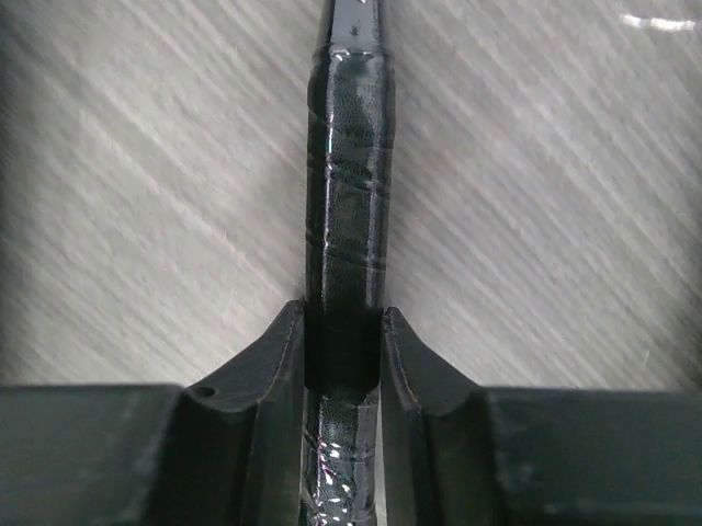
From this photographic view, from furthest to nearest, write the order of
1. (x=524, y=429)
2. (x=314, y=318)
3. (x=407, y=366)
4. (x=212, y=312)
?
(x=212, y=312)
(x=314, y=318)
(x=407, y=366)
(x=524, y=429)

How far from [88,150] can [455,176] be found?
0.121 m

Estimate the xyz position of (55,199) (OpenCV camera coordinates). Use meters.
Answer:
(-0.099, -0.021, 0.142)

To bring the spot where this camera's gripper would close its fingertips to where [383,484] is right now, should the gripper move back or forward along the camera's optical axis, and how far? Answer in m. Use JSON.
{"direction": "forward", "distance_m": 0.019}

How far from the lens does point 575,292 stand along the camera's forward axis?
0.152m

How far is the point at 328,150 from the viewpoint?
0.388 ft

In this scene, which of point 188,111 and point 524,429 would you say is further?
point 188,111

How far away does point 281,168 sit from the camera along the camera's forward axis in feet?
0.462

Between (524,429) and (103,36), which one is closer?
(524,429)

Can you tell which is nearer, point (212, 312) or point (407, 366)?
point (407, 366)

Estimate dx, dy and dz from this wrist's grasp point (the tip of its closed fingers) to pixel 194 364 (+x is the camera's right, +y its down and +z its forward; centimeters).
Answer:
(-5.5, 1.9, 0.7)

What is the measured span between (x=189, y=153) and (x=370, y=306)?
0.252ft

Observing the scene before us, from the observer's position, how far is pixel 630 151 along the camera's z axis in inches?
5.55

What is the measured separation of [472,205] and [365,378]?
0.067 m

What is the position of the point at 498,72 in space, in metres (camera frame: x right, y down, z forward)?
(0.046, -0.060, 0.135)

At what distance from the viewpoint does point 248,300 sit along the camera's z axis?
0.495 feet

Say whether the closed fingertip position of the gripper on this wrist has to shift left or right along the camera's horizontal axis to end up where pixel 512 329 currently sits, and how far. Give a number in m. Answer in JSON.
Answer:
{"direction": "right", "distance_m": 0.060}

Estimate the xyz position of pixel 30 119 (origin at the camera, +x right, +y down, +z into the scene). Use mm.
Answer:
(-104, -46, 136)

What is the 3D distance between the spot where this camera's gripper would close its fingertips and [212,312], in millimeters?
47

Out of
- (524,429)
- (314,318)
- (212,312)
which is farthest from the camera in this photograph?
(212,312)

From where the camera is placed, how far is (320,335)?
129 millimetres

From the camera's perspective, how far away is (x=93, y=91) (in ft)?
0.442

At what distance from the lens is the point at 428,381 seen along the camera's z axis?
0.267 feet

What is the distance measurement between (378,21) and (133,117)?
8.2 cm

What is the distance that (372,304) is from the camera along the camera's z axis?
129 mm

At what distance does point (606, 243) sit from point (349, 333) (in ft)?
0.312

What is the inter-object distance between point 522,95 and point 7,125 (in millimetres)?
166
